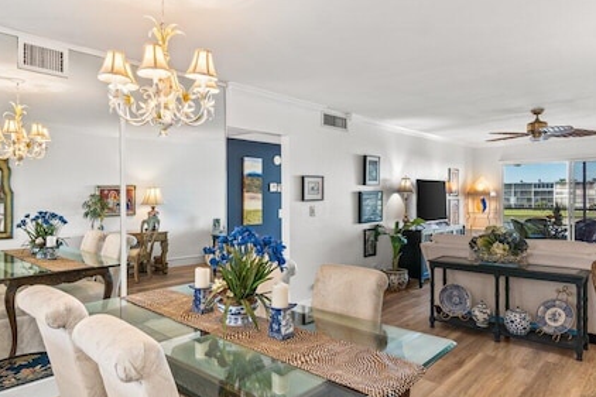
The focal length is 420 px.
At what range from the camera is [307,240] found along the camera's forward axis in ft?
17.0

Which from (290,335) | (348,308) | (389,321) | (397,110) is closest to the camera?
(290,335)

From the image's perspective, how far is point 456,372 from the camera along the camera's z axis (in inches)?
131

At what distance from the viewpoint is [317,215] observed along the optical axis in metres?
5.34

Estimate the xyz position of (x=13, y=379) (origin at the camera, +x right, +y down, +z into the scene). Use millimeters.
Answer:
(-1933, 1227, 2775)

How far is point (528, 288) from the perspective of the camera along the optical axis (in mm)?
4081

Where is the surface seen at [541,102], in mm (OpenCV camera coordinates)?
(2916, -1153, 5267)

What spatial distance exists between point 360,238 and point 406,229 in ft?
2.46

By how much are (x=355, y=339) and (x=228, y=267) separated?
69 centimetres

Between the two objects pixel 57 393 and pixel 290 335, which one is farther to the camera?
pixel 57 393

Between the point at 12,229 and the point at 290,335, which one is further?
the point at 12,229

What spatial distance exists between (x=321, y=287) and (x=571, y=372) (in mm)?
2248

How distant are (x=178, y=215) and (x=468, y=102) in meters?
3.69

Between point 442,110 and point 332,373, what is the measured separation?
15.8ft

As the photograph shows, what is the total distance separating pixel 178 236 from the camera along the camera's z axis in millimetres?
3754

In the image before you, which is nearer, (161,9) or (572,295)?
(161,9)

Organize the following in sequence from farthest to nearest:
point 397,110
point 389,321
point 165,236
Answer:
1. point 397,110
2. point 389,321
3. point 165,236

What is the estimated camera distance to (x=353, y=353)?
1.82m

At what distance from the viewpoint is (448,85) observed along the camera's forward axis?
14.5 feet

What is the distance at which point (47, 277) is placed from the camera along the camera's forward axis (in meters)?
2.96

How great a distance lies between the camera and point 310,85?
14.2 ft

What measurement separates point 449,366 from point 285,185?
2507mm

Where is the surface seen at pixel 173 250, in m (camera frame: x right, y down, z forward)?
(-1.09, 0.46, 3.64)
